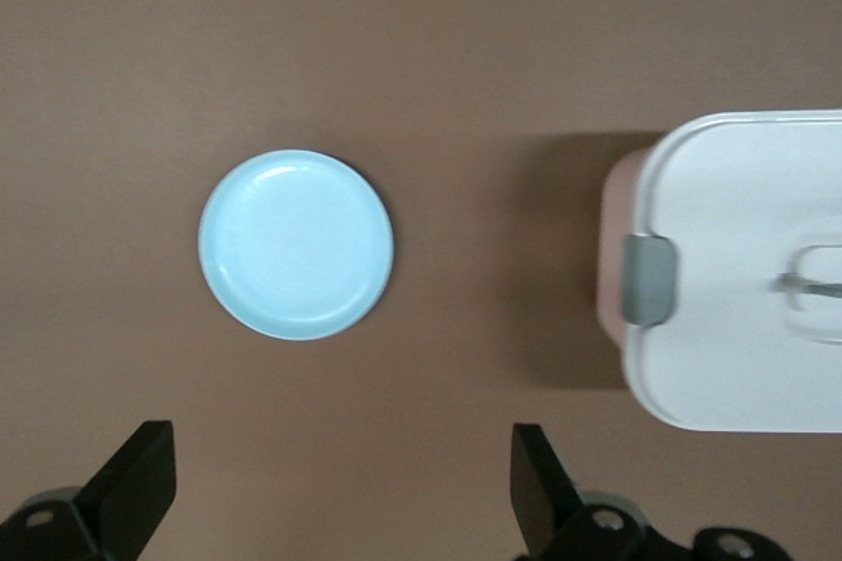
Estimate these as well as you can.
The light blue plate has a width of 18.7 centimetres.
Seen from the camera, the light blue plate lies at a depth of 56.4 centimetres.
